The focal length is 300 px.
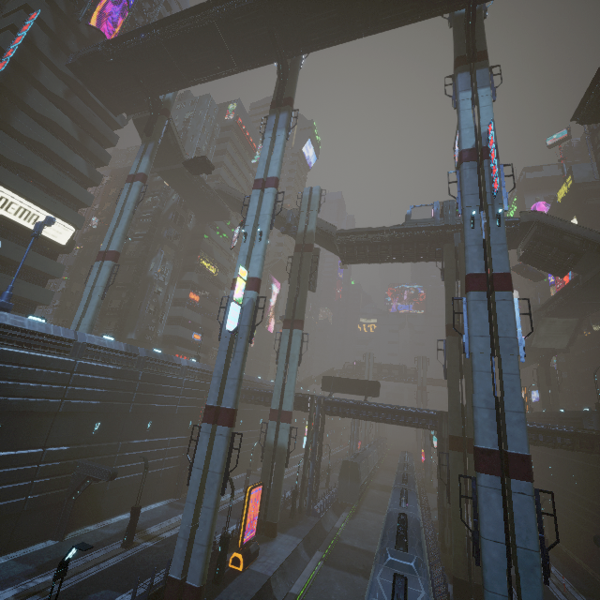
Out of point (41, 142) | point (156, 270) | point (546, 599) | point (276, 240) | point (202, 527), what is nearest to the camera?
point (202, 527)

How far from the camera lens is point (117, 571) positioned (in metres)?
18.3

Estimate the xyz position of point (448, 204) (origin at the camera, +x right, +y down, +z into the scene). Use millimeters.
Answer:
(15734, -10076, 31766)

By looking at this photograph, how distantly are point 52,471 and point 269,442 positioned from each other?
631 inches

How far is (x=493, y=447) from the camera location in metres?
14.0

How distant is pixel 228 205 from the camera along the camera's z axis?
4797 cm

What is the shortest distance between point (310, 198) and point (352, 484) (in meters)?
35.9

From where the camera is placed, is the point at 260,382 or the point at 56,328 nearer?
the point at 56,328

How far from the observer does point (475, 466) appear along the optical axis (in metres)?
14.1

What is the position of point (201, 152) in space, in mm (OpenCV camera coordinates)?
(-16948, -25302, 51406)

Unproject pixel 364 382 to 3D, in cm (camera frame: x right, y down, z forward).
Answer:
(845, 1092, 3947)

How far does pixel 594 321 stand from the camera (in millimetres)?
47562

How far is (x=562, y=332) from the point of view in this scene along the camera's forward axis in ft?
139

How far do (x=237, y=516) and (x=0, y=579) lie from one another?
682 inches

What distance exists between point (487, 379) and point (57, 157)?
142 feet

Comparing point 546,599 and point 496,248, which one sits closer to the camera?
point 496,248

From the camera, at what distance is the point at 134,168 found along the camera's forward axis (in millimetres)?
31562

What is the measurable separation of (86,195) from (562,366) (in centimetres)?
8106

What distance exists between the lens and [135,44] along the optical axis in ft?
94.5

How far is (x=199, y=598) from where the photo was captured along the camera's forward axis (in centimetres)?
1589

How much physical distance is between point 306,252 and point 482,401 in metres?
23.3

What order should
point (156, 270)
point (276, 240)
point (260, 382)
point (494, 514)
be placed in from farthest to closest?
point (276, 240)
point (260, 382)
point (156, 270)
point (494, 514)

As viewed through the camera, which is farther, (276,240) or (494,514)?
(276,240)
